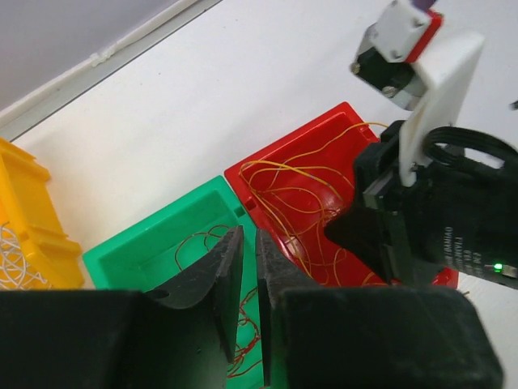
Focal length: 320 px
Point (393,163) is 0.15 m above the table.
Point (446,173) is 0.16 m above the table.
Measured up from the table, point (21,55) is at 0.04 m.
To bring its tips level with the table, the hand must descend 0.16 m.
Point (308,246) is 0.00 m above the table.
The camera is 0.31 m above the table.
